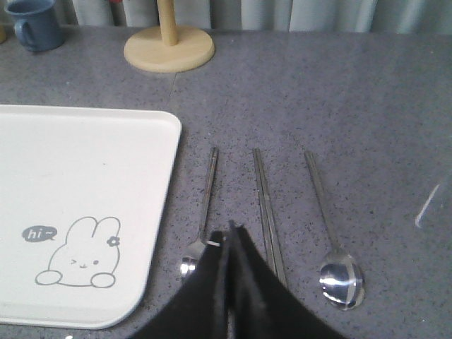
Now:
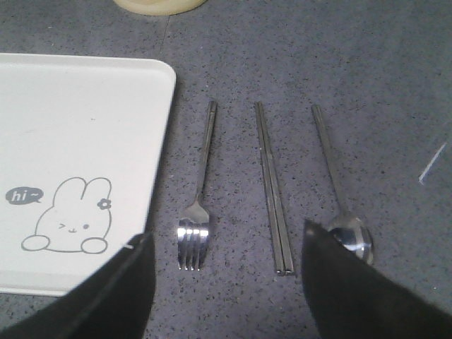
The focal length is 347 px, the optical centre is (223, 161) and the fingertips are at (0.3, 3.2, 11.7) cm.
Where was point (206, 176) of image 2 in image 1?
[208, 216]
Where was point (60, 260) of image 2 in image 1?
[71, 293]
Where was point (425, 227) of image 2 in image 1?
[412, 263]
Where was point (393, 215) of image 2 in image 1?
[382, 252]
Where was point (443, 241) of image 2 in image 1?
[429, 277]
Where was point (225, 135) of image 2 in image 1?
[226, 178]
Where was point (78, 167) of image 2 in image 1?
[90, 207]
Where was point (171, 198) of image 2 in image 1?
[175, 235]
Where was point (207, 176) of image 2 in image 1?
[209, 216]
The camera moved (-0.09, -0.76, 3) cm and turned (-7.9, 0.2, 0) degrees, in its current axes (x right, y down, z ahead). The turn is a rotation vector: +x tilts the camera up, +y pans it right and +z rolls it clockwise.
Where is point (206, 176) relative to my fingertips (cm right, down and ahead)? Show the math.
Same point in image 1: (208, 216)
Lens distortion: small
Without the rotation = (208, 216) rotated by (7.9, -0.2, 0) degrees = (207, 168)
Disparity in y = 168 - 176 = -8 px, too small to triangulate
Depth ≈ 32.0 cm
Right of the camera = (x - centre x) · depth / focal length = (206 - 223) · 32.0 / 347 = -1.6 cm
Down from the camera = (y - centre y) · depth / focal length = (176 - 161) · 32.0 / 347 = 1.4 cm
Offset = (right, down, depth) - fingertips = (-1.6, 1.4, 32.0) - (0.3, 3.2, 11.7) = (-1.9, -1.8, 20.3) cm
Between the fingers? no
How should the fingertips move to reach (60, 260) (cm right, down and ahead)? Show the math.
Same point in image 1: (71, 293)
Lens distortion: small
Without the rotation = (71, 293) rotated by (7.9, -0.2, 0) degrees = (76, 241)
Disparity in y = 241 - 260 = -19 px
Pixels from centre = 241 - 161 = 80 px
Depth = (focal length · move down - pixels from centre · move ahead) / disparity = (347 · (-0.76) - 80 · 3) / (-19) = (-263.72 - 240) / (-19) = -503.72 / (-19) = 26.5 cm
Right of the camera = (x - centre x) · depth / focal length = (60 - 223) · 26.5 / 347 = -12.4 cm
Down from the camera = (y - centre y) · depth / focal length = (260 - 161) · 26.5 / 347 = 7.6 cm
Offset = (right, down, depth) - fingertips = (-12.4, 7.6, 26.5) - (0.3, 3.2, 11.7) = (-12.7, 4.4, 14.8) cm
Between the fingers? no
